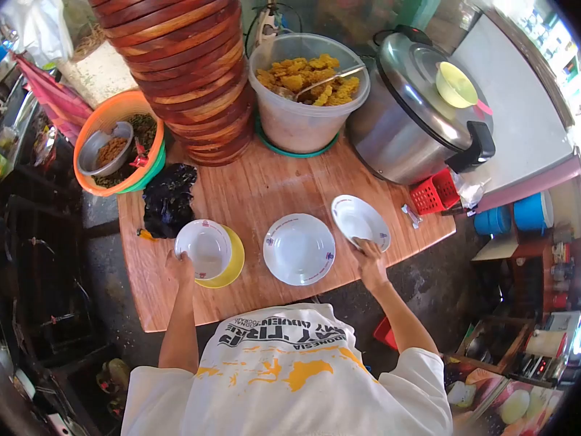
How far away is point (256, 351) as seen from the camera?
0.267 metres

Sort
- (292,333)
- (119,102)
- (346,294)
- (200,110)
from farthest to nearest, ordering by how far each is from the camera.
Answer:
(346,294)
(119,102)
(200,110)
(292,333)

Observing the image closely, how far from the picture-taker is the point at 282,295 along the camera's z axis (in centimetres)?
61.7

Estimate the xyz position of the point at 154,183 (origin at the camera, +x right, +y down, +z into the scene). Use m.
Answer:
(-0.407, -0.102, 0.578)

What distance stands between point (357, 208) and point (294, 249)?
0.217 m

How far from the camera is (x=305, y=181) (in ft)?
2.262

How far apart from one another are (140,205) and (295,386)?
0.696 metres

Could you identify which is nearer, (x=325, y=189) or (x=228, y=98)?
(x=228, y=98)

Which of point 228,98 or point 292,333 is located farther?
point 228,98

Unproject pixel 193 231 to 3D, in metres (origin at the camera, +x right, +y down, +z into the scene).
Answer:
(-0.264, 0.037, 0.568)

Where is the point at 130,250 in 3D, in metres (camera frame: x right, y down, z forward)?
(-0.519, 0.111, 0.589)

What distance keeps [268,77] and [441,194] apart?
694 millimetres

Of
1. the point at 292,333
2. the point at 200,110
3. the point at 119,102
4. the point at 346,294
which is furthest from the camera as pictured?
the point at 346,294

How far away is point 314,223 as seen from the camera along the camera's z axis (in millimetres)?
642

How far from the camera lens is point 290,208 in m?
0.669

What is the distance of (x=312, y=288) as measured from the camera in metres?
0.637

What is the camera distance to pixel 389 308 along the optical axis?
0.438 metres

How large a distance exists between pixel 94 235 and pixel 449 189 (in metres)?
2.320

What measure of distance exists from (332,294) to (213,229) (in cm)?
103.5

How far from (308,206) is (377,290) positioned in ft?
1.063

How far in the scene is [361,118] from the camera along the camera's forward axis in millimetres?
587

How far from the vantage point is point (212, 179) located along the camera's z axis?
0.664 meters

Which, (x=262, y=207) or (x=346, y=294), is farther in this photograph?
(x=346, y=294)
